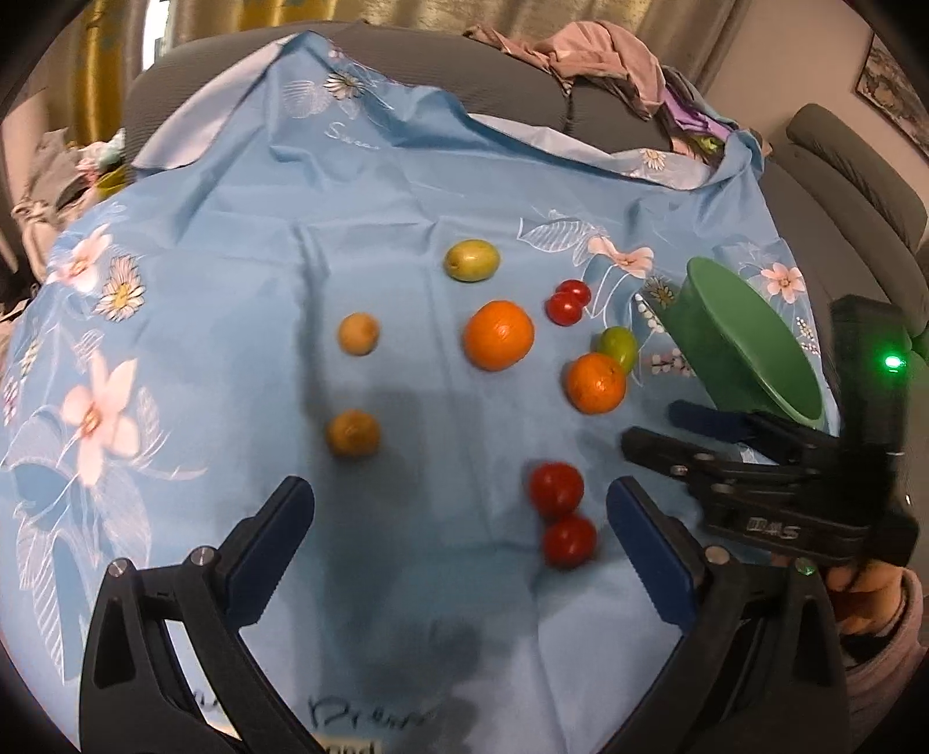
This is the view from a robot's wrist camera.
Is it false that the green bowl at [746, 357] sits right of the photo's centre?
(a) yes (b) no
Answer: b
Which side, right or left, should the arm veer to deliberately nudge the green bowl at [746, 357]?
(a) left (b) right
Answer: b
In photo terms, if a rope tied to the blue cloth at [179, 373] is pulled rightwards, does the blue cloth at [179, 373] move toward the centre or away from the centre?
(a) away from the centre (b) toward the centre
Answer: b
